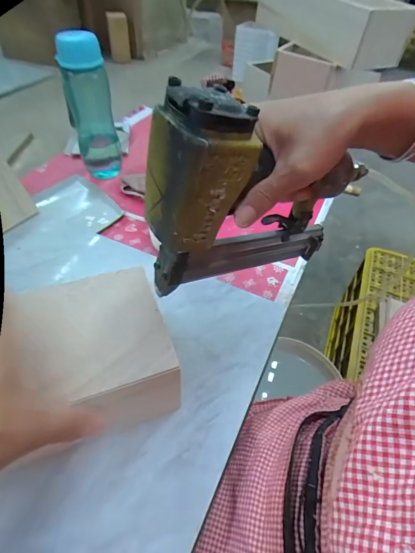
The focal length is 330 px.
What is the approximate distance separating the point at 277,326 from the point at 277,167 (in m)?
0.23

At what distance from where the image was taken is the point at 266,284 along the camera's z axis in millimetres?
480

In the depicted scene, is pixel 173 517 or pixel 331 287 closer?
pixel 173 517

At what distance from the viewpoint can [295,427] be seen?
33.9 cm

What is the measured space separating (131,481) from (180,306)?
0.645ft

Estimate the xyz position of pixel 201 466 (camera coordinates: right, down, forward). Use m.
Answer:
(-0.005, 0.176, 0.306)

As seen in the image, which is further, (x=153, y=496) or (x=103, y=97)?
(x=103, y=97)

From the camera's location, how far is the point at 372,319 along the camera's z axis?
92.2cm

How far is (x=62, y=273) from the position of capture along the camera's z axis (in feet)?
1.53

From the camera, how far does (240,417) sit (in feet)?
1.11

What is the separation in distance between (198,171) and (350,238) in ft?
5.51

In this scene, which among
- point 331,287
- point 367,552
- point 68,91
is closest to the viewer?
point 367,552

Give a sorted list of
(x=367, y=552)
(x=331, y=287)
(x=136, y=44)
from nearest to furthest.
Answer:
(x=367, y=552) < (x=136, y=44) < (x=331, y=287)

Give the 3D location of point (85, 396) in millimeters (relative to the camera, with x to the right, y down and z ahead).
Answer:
(-94, 92, 254)

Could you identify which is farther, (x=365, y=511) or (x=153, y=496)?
(x=153, y=496)

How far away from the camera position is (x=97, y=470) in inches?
11.76

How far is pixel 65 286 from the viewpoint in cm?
32.4

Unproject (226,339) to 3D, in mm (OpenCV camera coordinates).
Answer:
(24, 77, 405)

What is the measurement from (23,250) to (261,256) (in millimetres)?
358

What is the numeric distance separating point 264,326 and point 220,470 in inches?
6.83

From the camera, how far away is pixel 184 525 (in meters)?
0.28

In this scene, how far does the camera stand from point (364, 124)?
244 mm

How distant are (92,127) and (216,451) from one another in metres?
0.61
